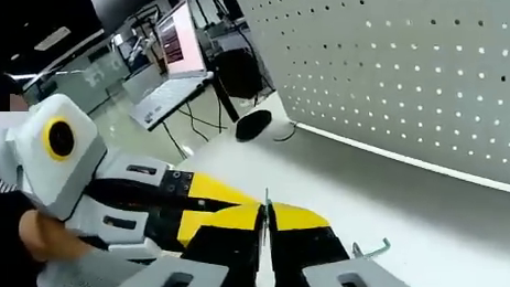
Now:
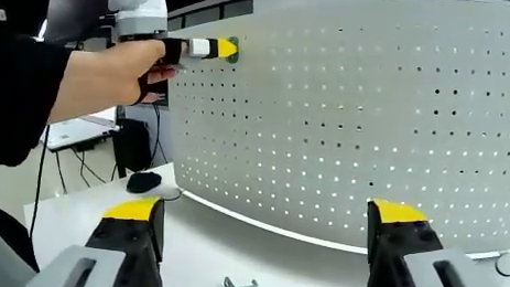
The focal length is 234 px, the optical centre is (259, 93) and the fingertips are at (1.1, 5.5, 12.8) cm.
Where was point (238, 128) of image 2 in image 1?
[328, 43]
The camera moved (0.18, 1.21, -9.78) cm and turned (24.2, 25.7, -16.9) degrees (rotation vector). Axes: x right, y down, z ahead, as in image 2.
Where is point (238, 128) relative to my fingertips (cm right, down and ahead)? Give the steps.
In image 1: (328, 43)
Lens distortion: too large to triangulate
Depth by eye ≈ 39.0 cm
Right of the camera = (x - centre x) × depth / focal length = (238 - 259) × 39.0 / 234 = -3.5 cm
Down from the camera = (y - centre y) × depth / focal length = (128 - 93) × 39.0 / 234 = 5.8 cm
Offset = (right, down, depth) - fingertips = (-3.5, 5.8, 39.0) - (1.1, 5.5, 12.8) = (-4.6, 0.3, 26.2) cm
Between the fingers? no
